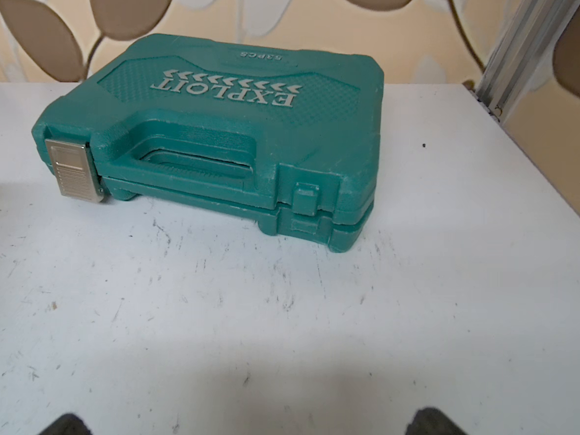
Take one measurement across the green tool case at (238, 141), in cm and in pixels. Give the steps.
True span ~ 23.0 cm
Opposite edges: (37, 120), (378, 156)
Span in the image = sqrt((378 - 37)**2 + (156 - 120)**2) = 343 px
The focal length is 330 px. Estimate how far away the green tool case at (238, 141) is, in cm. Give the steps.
Depth = focal length * true span / span in the image = 330 * 23.0 / 343 = 22.1 cm
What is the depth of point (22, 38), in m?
0.380
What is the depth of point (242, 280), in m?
0.214
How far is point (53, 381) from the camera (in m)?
0.174
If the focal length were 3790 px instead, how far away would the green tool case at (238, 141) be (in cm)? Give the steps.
Depth = focal length * true span / span in the image = 3790 * 23.0 / 343 = 254.1 cm
